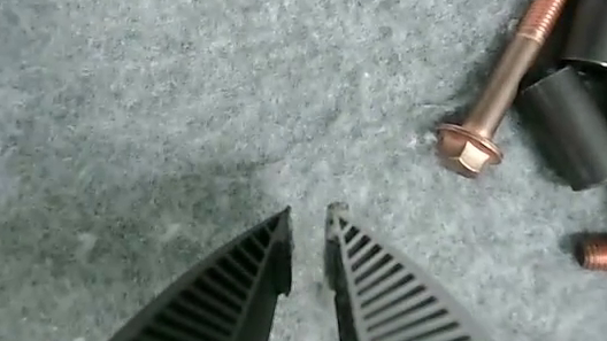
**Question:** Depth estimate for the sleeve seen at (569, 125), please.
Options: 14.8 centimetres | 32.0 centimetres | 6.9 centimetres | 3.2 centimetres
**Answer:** 14.8 centimetres

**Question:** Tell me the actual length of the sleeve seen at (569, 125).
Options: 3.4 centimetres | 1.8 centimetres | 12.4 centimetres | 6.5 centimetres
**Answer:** 3.4 centimetres

